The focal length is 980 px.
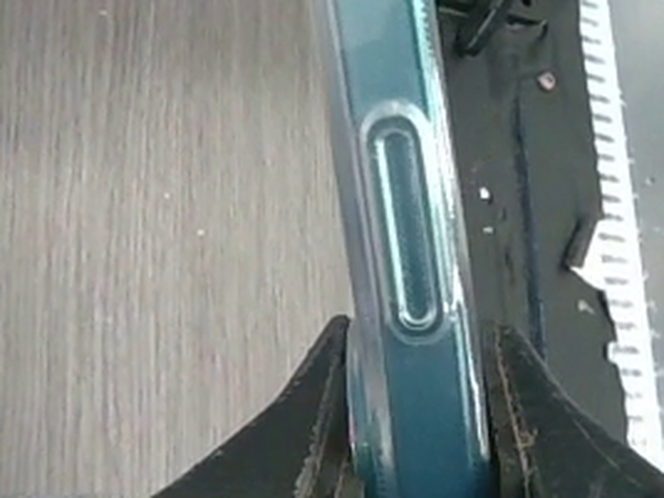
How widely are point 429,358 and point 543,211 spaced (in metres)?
0.38

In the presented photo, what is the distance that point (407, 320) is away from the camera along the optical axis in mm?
85

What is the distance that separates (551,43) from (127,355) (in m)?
0.26

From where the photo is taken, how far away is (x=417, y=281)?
0.09 meters

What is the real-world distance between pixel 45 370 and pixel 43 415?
1.5 centimetres

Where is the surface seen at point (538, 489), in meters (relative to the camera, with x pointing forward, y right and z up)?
(0.081, 0.017, -0.020)

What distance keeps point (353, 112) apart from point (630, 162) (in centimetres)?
42.9

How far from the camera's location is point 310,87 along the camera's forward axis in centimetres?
41.6

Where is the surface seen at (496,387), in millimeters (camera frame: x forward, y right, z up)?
(110, 19, -16)

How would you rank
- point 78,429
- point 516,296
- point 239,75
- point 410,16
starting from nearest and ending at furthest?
1. point 410,16
2. point 78,429
3. point 239,75
4. point 516,296

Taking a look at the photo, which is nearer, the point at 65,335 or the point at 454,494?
the point at 454,494

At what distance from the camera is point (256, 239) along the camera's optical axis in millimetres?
386

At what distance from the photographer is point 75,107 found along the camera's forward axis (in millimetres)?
369

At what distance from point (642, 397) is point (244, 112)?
0.738 ft

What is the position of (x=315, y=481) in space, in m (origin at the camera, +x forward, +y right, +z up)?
(0.086, -0.001, -0.020)

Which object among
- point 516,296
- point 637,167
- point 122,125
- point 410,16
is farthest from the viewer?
point 637,167

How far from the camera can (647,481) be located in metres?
0.08

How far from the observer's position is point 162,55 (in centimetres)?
39.0

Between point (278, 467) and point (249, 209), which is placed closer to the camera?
point (278, 467)

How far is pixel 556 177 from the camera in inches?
18.04

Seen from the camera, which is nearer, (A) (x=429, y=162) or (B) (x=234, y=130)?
(A) (x=429, y=162)

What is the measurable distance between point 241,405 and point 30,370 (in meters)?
0.07

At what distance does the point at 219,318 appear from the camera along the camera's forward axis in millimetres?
371
